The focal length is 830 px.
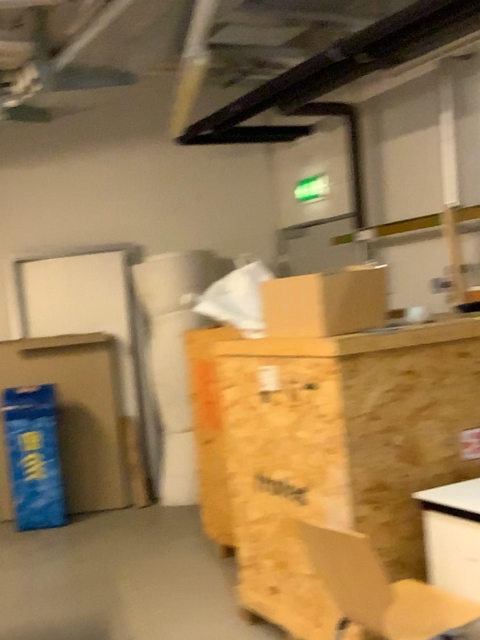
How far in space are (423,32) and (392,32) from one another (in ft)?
0.57

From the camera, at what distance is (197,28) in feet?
11.7

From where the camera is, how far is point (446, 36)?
426 centimetres

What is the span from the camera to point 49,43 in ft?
15.1

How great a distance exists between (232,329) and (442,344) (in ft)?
2.95

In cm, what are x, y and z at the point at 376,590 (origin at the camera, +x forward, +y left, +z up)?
(260, -43, -85)

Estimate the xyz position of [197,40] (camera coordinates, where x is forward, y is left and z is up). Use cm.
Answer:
(369, 19, 120)

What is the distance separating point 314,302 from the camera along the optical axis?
11.1ft

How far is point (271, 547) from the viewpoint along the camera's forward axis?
3472 millimetres

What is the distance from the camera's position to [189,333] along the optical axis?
3915 millimetres

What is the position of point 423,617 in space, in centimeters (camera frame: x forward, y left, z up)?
(273, -61, -98)

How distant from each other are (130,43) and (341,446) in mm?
2177

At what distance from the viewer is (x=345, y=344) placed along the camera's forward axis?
3.25 metres

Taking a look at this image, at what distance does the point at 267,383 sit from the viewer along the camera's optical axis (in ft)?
11.3

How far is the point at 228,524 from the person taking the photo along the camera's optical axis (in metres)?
4.00
